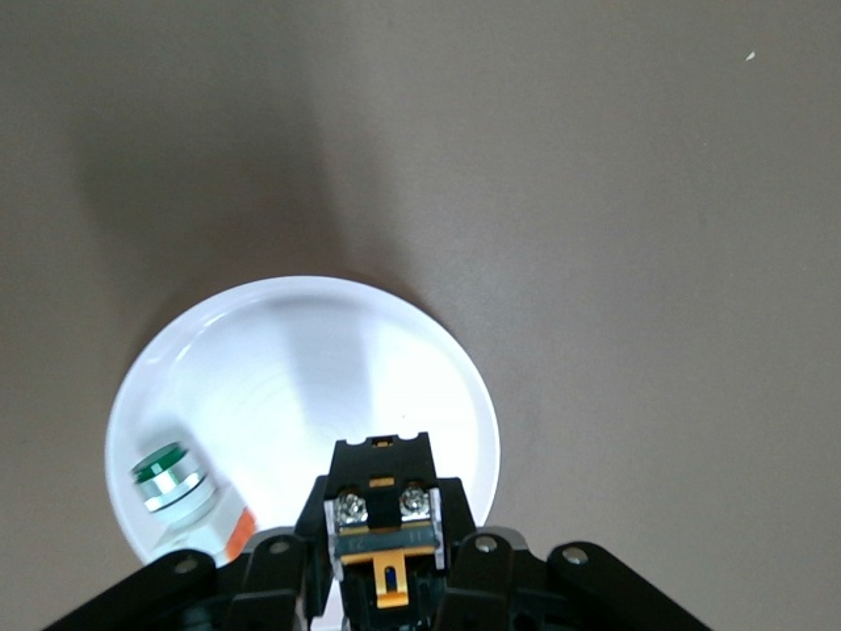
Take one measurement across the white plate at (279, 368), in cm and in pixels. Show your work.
True span ≈ 17.5 cm
Opposite edges: (108, 432), (485, 388)
Span in the image = sqrt((485 - 108)^2 + (432 - 388)^2) = 380 px
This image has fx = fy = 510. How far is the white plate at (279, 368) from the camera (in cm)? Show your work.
Distance = focal length * true span / span in the image = 510 * 17.5 / 380 = 23.5 cm
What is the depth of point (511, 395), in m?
0.267
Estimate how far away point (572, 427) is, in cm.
27.4
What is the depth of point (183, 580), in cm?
10.3
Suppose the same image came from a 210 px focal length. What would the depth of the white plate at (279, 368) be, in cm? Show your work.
Distance = focal length * true span / span in the image = 210 * 17.5 / 380 = 9.7 cm
